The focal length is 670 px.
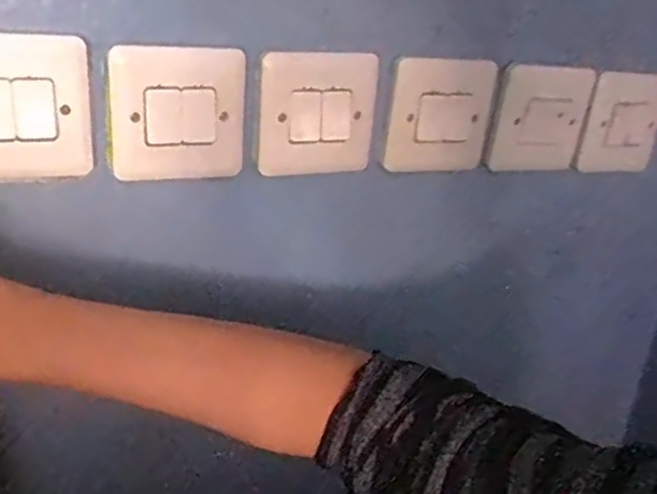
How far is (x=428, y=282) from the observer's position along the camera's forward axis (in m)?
0.594

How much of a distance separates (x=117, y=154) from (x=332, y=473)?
224 mm

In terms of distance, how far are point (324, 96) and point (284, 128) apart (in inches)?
1.29

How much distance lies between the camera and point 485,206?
0.540 meters

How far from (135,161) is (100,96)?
0.042 m

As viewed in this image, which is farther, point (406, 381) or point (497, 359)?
point (497, 359)

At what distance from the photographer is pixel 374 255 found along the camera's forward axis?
0.572 meters

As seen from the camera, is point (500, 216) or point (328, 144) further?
point (500, 216)

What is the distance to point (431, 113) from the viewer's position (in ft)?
1.550

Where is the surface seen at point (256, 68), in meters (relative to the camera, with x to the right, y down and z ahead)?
(-0.044, -0.108, 0.408)

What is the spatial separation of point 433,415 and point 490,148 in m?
0.222

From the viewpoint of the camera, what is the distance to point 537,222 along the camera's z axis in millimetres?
568

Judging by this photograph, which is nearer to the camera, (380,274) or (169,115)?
(169,115)

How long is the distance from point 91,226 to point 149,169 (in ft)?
0.173

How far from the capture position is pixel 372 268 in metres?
0.585

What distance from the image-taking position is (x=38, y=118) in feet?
1.213

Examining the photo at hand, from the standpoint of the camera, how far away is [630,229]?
1.945 feet

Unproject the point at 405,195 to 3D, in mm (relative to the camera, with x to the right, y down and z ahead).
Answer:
(59, -39, 513)

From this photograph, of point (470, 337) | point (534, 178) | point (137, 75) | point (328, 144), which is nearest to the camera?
point (137, 75)

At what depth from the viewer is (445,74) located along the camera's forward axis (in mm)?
465

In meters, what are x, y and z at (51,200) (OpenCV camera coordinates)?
(-0.163, -0.028, 0.397)

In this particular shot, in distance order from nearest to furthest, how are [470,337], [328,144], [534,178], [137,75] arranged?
[137,75], [328,144], [534,178], [470,337]

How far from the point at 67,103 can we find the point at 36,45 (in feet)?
0.111
